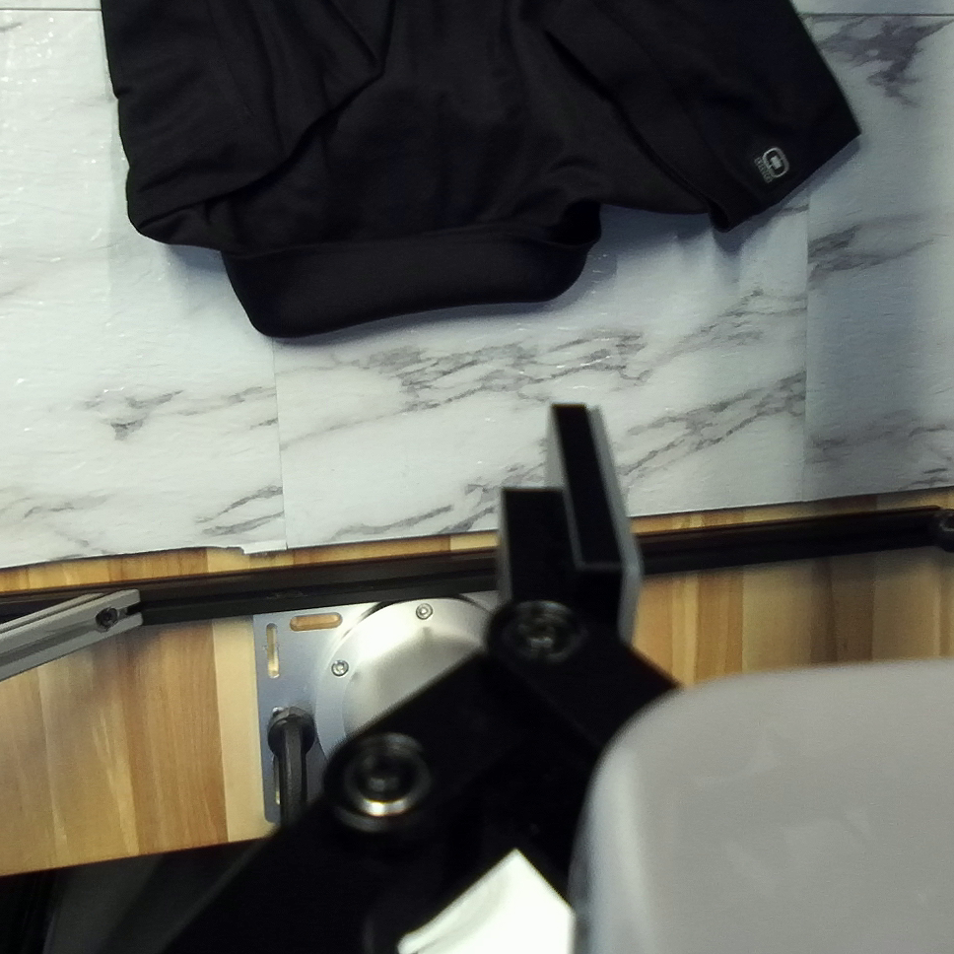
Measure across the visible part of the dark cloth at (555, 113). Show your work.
Actual size ≈ 38.3 cm
Edges: (118, 113), (849, 113)
Apparent size = 849 - 118 = 731 px
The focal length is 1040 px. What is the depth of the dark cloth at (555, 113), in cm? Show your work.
Distance = focal length × actual size / apparent size = 1040 × 38.3 / 731 = 54.5 cm
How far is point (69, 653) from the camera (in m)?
0.50
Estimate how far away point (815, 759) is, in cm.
7.0
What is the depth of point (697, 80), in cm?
54.2
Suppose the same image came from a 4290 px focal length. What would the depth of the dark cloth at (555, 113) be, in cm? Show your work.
Distance = focal length × actual size / apparent size = 4290 × 38.3 / 731 = 224.8 cm
